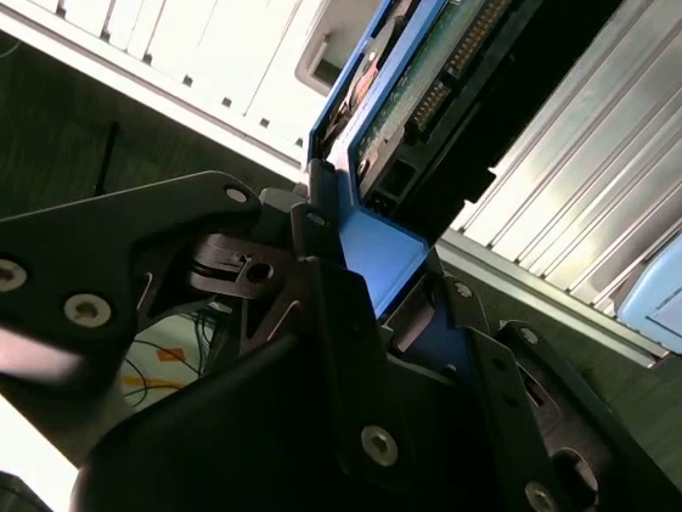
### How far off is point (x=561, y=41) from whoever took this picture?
It's roughly 4.3 inches from the lens.

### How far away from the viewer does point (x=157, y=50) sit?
Looks like 16.8 inches.

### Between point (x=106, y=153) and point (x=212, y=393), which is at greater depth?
That would be point (x=106, y=153).

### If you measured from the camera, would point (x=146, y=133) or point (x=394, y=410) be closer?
Point (x=394, y=410), I think.

